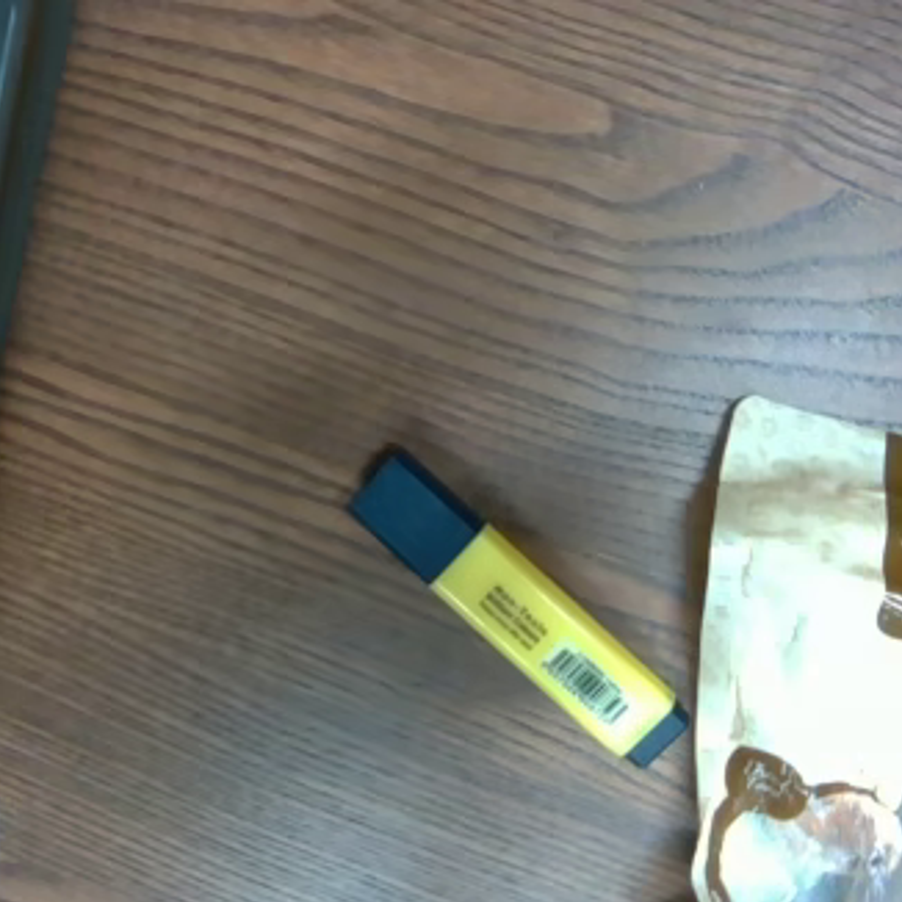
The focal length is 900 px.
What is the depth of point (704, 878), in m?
0.259
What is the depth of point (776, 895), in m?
0.255
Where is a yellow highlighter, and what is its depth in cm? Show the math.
Position in the image: (413, 513)
Endpoints: (372, 477), (665, 742)
Size in the image = √((665 - 372)² + (742 - 477)²) = 395 px
True size ≈ 11.3 cm
Distance = focal length · true size / size in the image = 900 · 11.3 / 395 = 25.7 cm
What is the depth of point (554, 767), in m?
0.276
